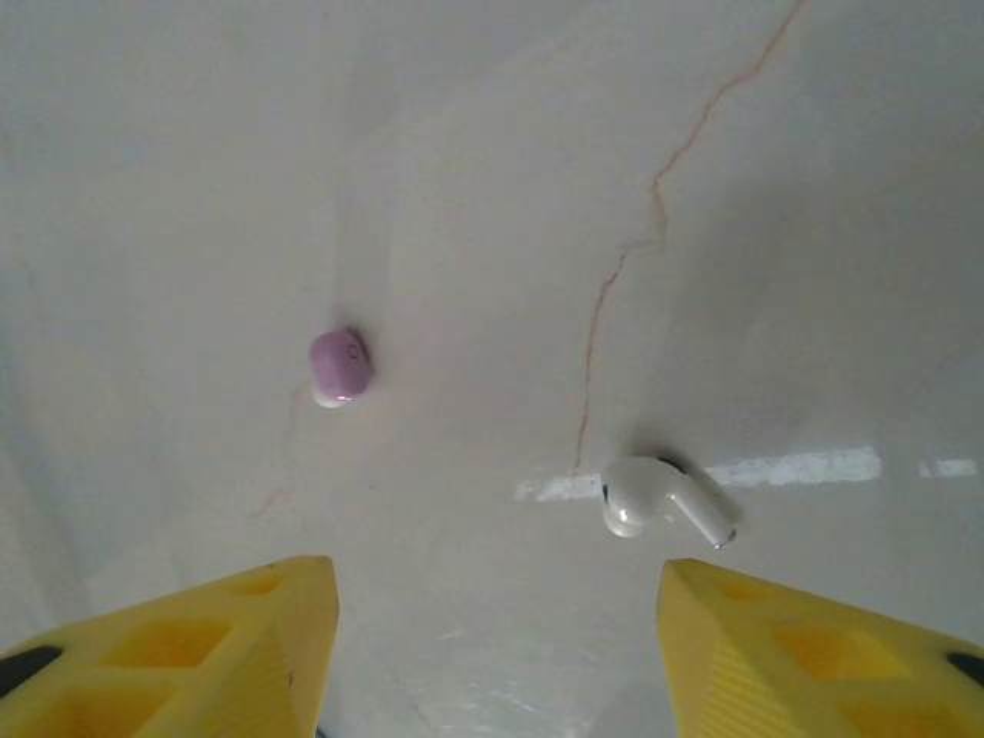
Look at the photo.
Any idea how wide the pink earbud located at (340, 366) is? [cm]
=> 1.7 cm.
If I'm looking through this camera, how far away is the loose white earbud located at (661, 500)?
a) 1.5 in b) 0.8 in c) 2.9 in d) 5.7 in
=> d) 5.7 in
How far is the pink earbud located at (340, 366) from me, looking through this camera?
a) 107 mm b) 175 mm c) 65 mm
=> b) 175 mm
